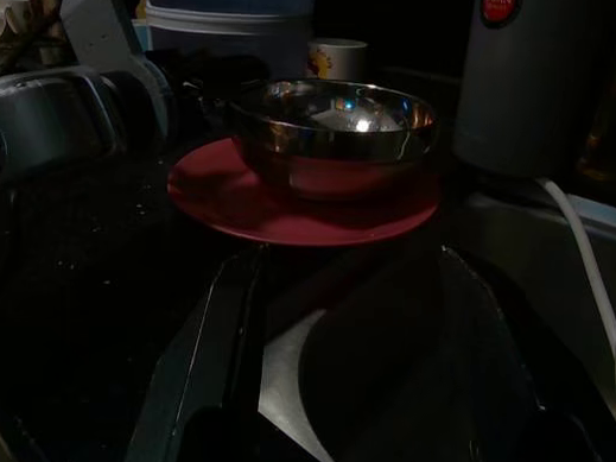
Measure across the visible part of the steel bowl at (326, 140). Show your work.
Physical size: about 13.8 cm
Opposite edges: (235, 140), (434, 140)
Size in pixels = 434 - 235 = 199 px
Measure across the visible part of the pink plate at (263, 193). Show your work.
Physical size: about 19.0 cm
Opposite edges: (170, 176), (422, 222)
Size in pixels = sqrt((422 - 170)^2 + (222 - 176)^2) = 256 px
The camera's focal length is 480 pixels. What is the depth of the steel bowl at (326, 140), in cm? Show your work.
Depth = focal length * physical size / size in pixels = 480 * 13.8 / 199 = 33.3 cm
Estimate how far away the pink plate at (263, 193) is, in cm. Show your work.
Depth = focal length * physical size / size in pixels = 480 * 19.0 / 256 = 35.6 cm
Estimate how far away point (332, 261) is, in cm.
34.4
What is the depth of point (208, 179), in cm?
37.7
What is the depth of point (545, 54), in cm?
40.8
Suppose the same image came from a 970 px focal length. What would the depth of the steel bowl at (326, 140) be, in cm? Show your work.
Depth = focal length * physical size / size in pixels = 970 * 13.8 / 199 = 67.3 cm
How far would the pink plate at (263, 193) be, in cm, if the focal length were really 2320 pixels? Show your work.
Depth = focal length * physical size / size in pixels = 2320 * 19.0 / 256 = 172.2 cm
